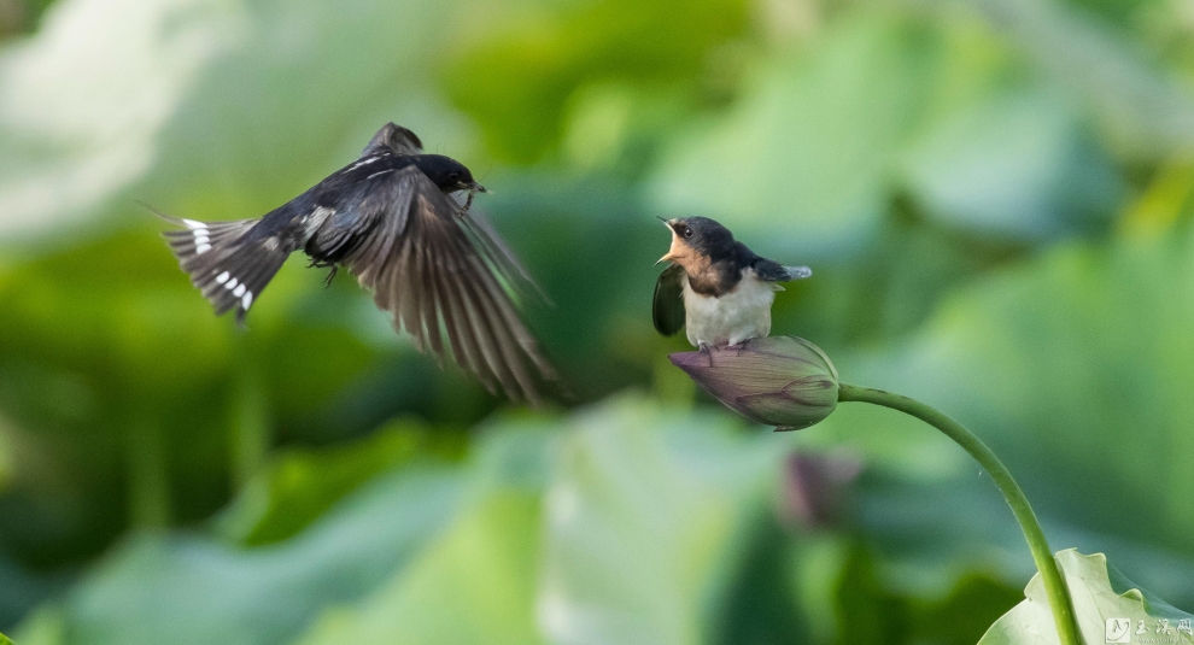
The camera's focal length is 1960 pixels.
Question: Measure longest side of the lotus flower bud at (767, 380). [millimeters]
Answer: 79

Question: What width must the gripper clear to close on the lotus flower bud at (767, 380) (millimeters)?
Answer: 40

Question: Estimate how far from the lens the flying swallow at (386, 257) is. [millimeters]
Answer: 927

